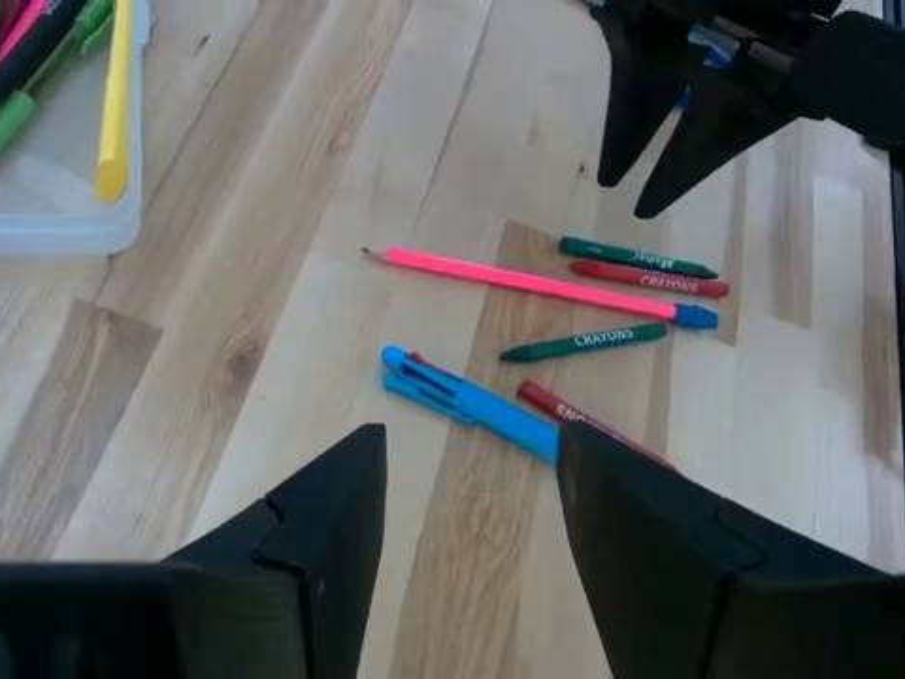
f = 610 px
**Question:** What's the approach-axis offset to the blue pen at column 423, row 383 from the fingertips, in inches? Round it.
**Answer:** 6 in

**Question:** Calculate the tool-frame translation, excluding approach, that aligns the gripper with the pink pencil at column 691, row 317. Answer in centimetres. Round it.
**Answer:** 13 cm to the right, then 4 cm down

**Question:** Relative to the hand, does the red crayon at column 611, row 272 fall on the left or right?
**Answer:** right

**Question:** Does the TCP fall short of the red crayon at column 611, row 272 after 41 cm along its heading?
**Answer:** no

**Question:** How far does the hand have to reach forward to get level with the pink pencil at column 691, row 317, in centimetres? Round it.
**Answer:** 20 cm

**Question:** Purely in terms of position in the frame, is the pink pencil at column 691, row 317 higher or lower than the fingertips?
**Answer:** higher

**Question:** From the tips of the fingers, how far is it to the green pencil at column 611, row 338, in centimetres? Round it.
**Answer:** 20 cm

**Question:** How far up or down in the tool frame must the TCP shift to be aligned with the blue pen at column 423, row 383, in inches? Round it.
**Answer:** 2 in down

